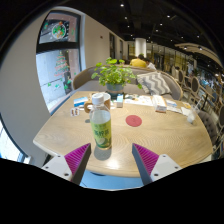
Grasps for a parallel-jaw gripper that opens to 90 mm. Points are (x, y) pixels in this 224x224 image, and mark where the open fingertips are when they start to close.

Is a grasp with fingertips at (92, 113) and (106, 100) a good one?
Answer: Yes

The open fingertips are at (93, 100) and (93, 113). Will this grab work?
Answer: Yes

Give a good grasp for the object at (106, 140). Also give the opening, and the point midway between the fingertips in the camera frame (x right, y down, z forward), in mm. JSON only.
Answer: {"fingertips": [[90, 102], [109, 109]], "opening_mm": 65, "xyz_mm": [-37, -16, 238]}

